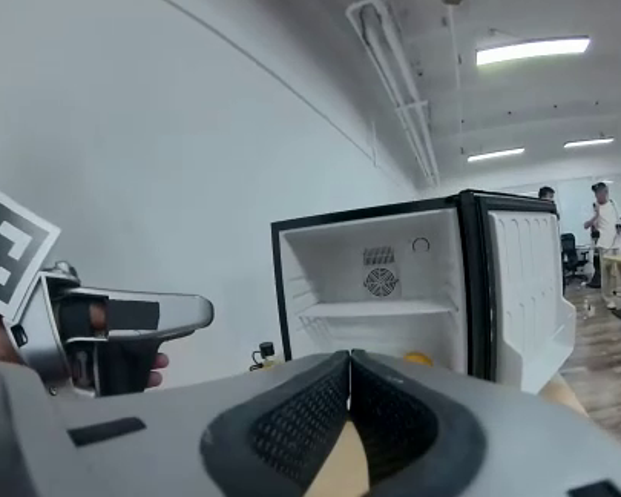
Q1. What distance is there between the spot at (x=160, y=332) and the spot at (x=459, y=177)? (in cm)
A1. 483.2

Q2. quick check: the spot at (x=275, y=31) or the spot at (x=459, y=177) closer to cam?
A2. spot at (x=275, y=31)

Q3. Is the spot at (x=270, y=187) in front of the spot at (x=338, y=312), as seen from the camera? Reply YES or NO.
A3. NO

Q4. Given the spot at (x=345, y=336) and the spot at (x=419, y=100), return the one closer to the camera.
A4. spot at (x=345, y=336)

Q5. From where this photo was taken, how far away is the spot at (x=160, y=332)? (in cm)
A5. 15.1

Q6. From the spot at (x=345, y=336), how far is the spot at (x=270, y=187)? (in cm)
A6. 67.5

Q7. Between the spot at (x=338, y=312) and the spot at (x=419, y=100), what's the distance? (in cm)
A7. 243.3

